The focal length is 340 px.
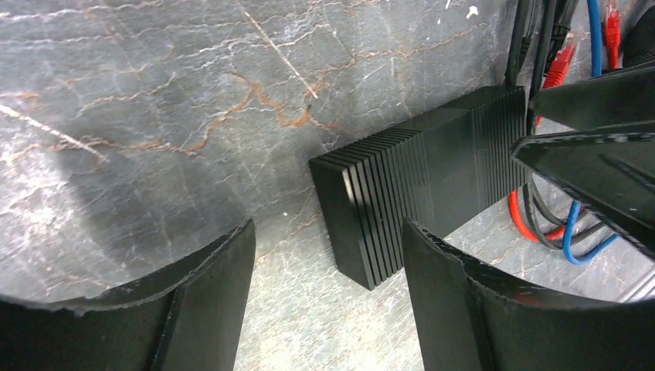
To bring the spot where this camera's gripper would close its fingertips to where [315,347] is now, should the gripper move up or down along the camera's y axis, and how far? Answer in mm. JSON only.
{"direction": "down", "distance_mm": 72}

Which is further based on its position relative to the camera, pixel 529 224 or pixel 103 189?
pixel 529 224

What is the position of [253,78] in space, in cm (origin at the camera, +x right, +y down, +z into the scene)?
(-3.3, -4.6, 14.0)

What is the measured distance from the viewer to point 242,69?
0.450ft

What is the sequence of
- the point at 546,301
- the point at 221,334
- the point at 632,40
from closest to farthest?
the point at 546,301, the point at 221,334, the point at 632,40

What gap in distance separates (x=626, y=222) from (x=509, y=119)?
0.081m

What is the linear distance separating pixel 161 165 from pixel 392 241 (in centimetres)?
10.9

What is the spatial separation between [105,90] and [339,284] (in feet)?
0.463

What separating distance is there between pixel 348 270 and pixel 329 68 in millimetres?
101

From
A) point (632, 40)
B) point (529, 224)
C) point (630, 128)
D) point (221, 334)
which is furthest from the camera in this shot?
point (632, 40)

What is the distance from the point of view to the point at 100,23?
0.110 meters

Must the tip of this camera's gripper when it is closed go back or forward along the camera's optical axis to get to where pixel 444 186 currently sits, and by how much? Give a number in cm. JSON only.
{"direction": "forward", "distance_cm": 3.0}

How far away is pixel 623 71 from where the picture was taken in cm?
17.5

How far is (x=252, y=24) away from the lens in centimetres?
13.5

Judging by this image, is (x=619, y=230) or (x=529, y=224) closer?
(x=619, y=230)

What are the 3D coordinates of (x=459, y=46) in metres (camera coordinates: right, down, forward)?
(0.077, -0.085, 0.202)

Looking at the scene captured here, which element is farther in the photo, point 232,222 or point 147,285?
point 232,222

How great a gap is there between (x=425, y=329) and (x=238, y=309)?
0.066 metres

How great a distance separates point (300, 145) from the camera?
0.519 feet

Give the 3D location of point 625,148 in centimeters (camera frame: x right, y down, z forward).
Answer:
(12.1, -1.6, 13.7)

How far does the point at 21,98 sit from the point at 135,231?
0.055 metres

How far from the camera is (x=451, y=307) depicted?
89mm

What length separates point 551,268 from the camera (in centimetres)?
33.7

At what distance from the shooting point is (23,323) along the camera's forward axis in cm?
4.1

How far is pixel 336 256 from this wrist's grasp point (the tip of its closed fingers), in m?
0.037

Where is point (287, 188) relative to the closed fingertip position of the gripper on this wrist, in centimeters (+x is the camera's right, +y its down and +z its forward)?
(-1.9, -1.7, 1.0)

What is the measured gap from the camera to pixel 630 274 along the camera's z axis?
489 millimetres
